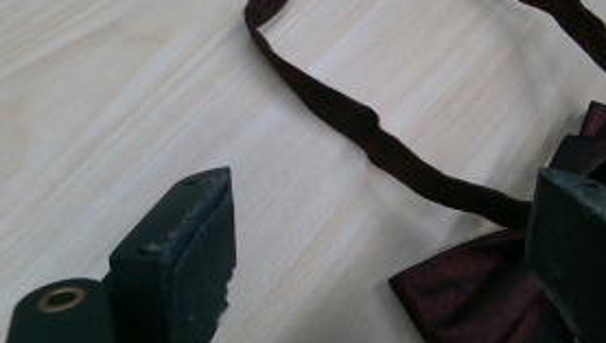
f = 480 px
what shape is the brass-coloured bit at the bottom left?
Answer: a round ring
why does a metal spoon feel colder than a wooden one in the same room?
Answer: metal conducts heat away from your hand faster than wood does.
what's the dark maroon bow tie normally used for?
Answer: it's worn around the neck to dress up an outfit.
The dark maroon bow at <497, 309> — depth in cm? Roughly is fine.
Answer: Somewhere near 13 cm.
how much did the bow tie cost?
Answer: can't tell from the photo
